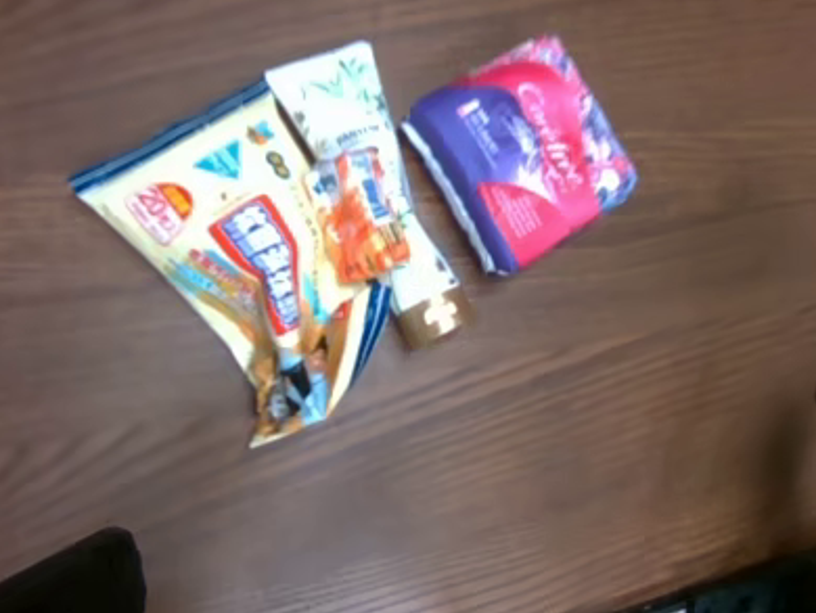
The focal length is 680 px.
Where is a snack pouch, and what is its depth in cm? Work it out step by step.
Pixel: (199, 197)
Edges: (167, 133), (332, 409)
Size in the image = √((332 − 167)² + (409 − 133)²) = 322 px
Real size ≈ 20.4 cm
Distance = focal length × real size ÷ size in the image = 680 × 20.4 ÷ 322 = 43.1 cm
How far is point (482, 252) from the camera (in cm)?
46.9
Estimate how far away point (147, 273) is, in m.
0.436
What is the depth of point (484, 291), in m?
0.506
